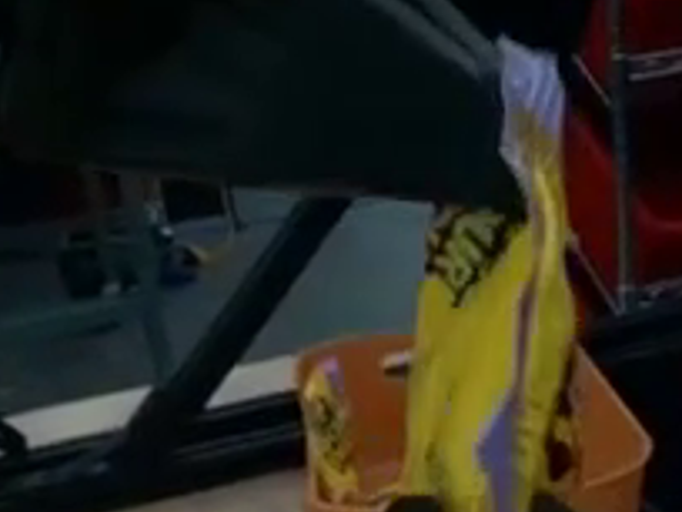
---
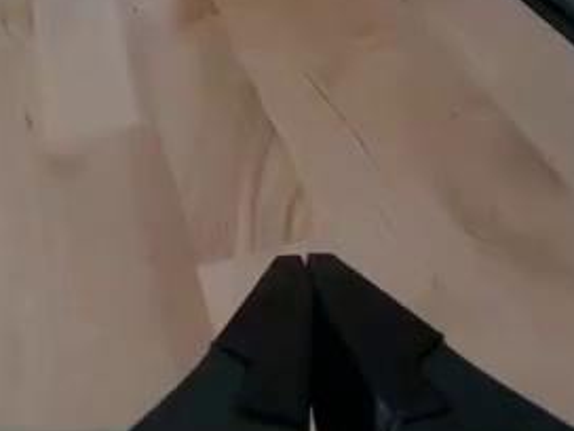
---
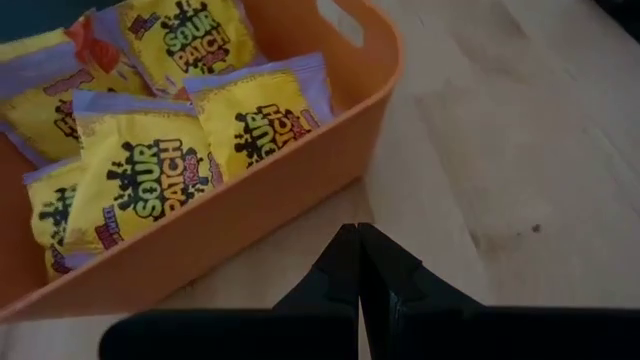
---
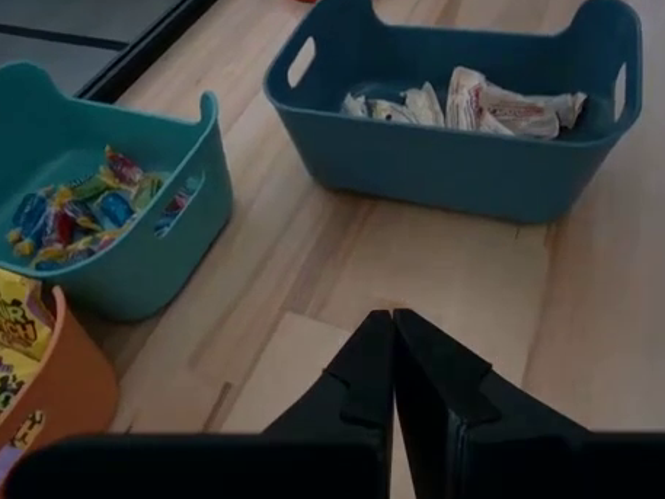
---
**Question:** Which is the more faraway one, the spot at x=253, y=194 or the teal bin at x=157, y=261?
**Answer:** The spot at x=253, y=194.

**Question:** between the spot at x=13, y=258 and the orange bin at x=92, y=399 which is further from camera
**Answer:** The spot at x=13, y=258.

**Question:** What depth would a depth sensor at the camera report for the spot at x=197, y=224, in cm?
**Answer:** Around 28.5 centimetres.

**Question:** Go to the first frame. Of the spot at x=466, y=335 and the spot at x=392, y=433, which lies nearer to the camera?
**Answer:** The spot at x=466, y=335.

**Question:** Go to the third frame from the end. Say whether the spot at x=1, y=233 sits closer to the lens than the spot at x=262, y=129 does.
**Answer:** Yes.

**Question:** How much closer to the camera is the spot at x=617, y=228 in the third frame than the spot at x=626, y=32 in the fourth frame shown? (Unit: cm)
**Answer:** 11.0 centimetres.

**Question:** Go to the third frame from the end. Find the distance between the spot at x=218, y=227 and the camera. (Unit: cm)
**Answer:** Around 24.0 centimetres.

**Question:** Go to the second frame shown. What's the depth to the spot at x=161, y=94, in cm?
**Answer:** Around 29.3 centimetres.

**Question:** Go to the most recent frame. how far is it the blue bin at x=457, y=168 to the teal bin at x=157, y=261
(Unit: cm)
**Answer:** Around 17.3 centimetres.

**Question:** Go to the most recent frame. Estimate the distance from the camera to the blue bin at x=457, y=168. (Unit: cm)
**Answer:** Around 26.0 centimetres.

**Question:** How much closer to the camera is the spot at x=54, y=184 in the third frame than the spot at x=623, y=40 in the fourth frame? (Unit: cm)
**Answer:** 12.0 centimetres.

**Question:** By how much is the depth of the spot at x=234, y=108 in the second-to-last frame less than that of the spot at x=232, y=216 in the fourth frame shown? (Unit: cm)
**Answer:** 18.0 centimetres.

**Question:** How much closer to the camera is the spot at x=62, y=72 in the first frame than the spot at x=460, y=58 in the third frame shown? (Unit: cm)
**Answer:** 6.8 centimetres.

